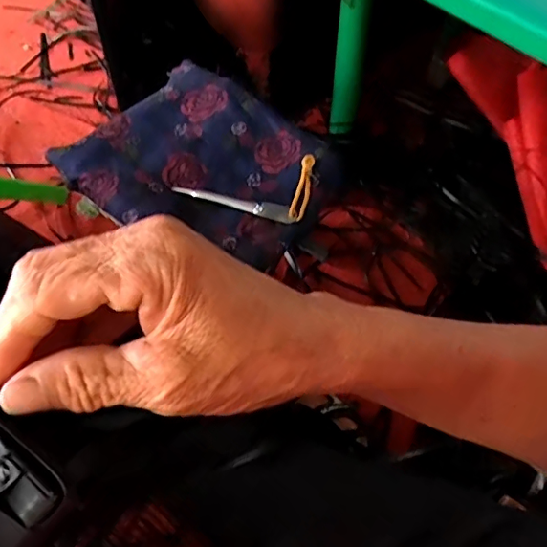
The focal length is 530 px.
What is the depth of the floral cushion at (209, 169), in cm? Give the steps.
Endpoints: (47, 154), (341, 178)
Physical span ≈ 43.5 cm
Span in the image = sqrt((341 - 47)^2 + (178 - 154)^2) = 295 px
Depth = focal length * physical span / span in the image = 530 * 43.5 / 295 = 78.2 cm
